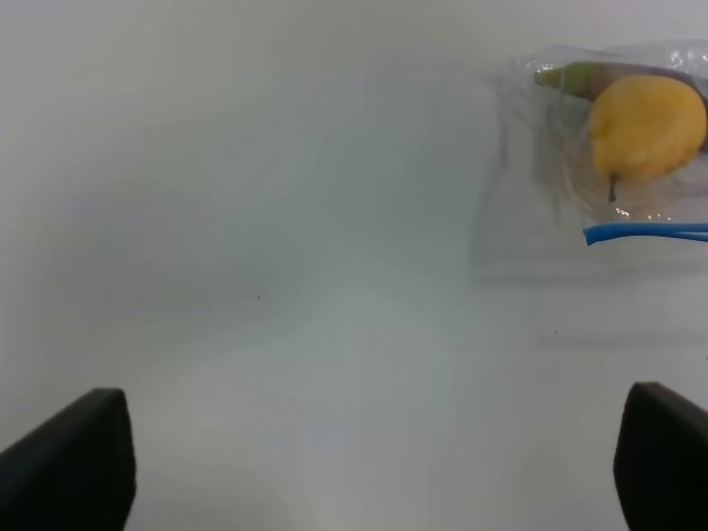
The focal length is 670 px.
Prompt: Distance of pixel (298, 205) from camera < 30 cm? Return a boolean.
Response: False

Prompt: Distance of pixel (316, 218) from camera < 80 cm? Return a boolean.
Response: True

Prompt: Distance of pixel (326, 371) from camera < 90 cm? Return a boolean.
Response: True

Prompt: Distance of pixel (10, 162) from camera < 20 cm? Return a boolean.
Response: False

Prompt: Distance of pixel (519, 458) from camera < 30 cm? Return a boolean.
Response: False

